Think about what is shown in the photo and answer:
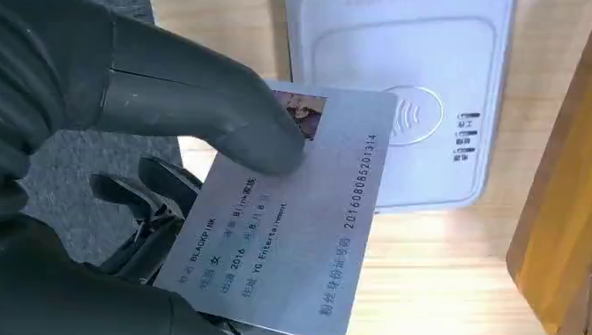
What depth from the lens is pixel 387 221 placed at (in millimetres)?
285

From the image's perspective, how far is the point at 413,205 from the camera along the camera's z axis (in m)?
0.225

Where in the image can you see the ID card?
(289, 227)

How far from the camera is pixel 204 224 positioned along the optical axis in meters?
0.120

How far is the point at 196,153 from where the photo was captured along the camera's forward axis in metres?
0.272

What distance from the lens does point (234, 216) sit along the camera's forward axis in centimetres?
12.0

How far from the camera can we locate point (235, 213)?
4.74 inches
